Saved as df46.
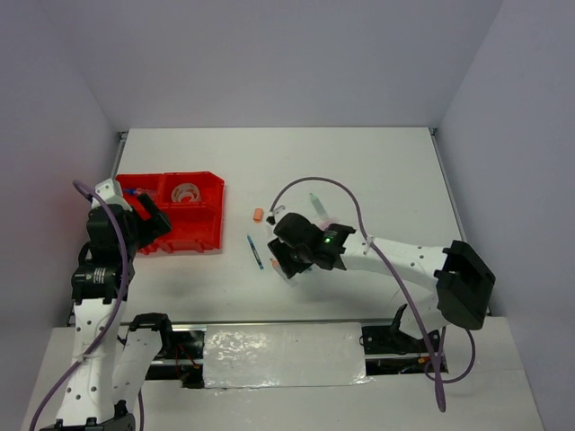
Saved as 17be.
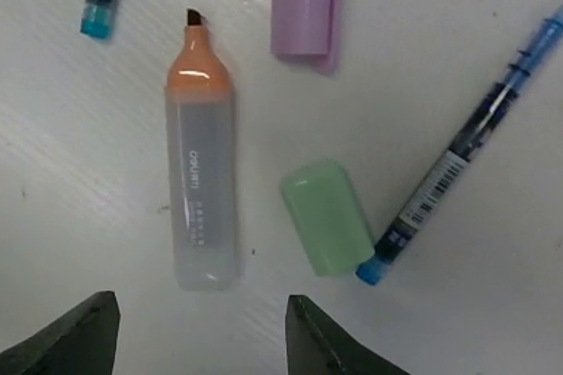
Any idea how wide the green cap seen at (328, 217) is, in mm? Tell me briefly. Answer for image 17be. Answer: Measured across, the green cap seen at (328, 217) comes to 26 mm.
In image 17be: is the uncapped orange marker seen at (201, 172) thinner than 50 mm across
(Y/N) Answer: Y.
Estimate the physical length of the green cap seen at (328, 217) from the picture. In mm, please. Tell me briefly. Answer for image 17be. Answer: Tip to tip, the green cap seen at (328, 217) measures about 42 mm.
